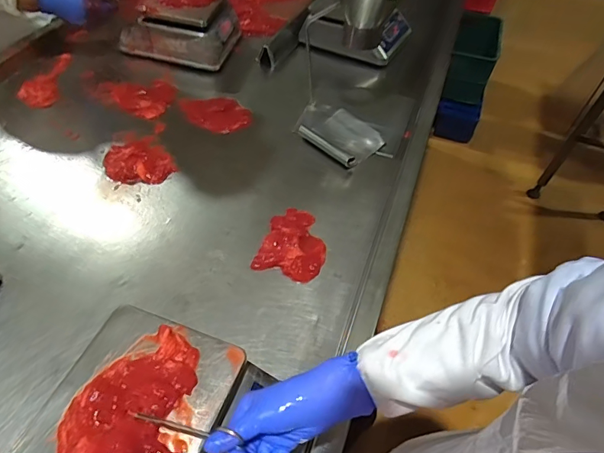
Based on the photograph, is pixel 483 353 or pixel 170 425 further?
pixel 170 425

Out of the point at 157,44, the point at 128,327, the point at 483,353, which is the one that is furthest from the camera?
the point at 157,44

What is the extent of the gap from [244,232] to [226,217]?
53mm

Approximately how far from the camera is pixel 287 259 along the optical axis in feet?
2.359

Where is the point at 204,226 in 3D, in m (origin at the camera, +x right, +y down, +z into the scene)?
(-0.184, 0.000, 0.779)

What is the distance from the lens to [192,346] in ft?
1.631

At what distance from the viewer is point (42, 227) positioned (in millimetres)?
758

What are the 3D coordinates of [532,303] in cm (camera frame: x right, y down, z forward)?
(18.9, 6.4, 34.1)

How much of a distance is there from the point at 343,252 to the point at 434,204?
1240 mm

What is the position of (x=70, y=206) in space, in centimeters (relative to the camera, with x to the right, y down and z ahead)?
(-46.1, -4.0, 81.8)

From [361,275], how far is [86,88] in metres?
0.815

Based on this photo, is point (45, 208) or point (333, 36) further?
point (333, 36)

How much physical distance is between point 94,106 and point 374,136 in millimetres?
652

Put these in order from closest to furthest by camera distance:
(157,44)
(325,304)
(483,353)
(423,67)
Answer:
1. (483,353)
2. (325,304)
3. (157,44)
4. (423,67)

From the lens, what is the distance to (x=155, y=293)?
2.253 ft

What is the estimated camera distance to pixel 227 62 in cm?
116.7

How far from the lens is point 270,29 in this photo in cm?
129.7

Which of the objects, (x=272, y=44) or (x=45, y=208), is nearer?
(x=45, y=208)

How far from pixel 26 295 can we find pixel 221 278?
32.4 centimetres

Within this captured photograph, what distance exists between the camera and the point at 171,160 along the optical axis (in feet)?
2.946

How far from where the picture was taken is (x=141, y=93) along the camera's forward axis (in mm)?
1022

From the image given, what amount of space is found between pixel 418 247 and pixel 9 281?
4.863ft

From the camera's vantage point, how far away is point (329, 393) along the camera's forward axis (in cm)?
38.7
